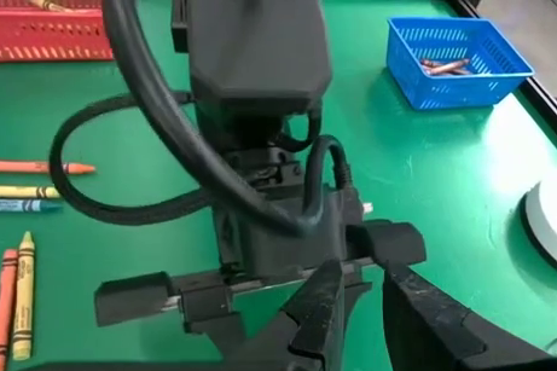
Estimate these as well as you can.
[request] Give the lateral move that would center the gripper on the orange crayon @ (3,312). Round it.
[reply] left by 0.22 meters
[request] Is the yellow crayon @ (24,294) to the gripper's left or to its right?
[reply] left
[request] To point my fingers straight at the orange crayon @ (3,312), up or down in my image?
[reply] down
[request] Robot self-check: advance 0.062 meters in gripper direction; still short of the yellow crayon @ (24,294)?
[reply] yes
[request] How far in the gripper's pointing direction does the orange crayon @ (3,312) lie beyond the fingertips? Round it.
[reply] 0.11 meters
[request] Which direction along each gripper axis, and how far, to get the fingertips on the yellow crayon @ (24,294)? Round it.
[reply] left by 0.21 meters, down by 0.08 meters, forward by 0.12 meters
